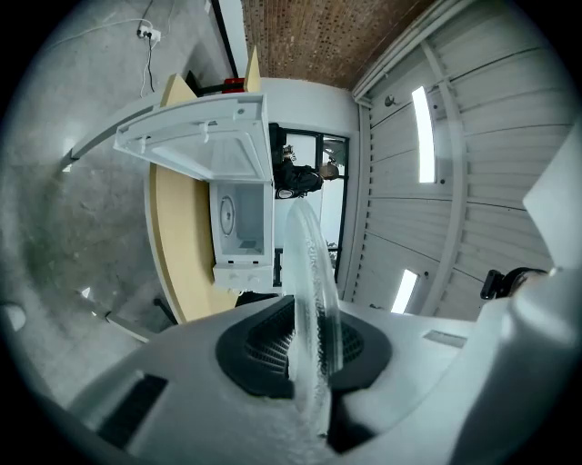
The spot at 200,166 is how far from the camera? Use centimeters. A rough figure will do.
28 cm
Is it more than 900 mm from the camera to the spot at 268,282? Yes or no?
no
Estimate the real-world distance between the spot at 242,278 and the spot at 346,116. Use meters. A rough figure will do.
3.02 m
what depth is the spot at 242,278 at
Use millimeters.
500 mm
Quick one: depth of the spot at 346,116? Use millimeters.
2024 mm
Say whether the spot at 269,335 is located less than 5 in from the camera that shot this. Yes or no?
yes
